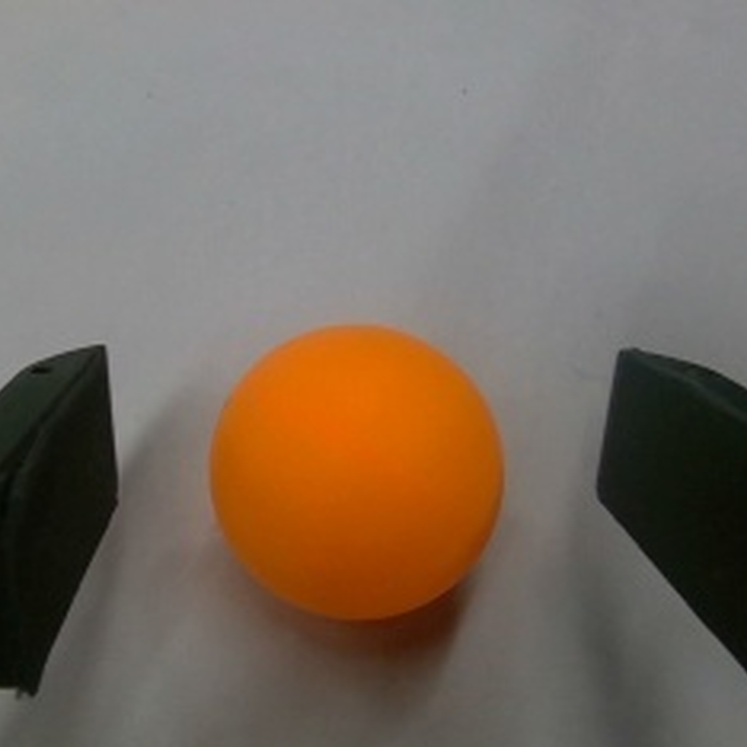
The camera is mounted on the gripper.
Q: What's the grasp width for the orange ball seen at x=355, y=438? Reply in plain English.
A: Around 0.037 m across.
